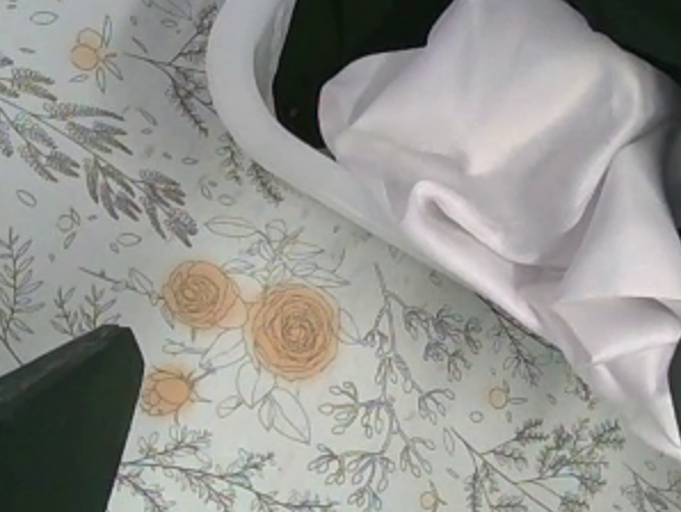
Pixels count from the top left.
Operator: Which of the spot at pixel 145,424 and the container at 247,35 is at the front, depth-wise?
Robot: container at 247,35
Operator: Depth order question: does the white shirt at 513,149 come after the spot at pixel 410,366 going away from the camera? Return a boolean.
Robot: false
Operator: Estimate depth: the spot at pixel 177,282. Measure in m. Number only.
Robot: 0.352
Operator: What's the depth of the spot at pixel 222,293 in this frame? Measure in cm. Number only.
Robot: 35.7
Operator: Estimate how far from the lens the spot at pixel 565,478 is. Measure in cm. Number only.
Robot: 39.1
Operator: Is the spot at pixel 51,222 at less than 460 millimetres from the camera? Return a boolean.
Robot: true
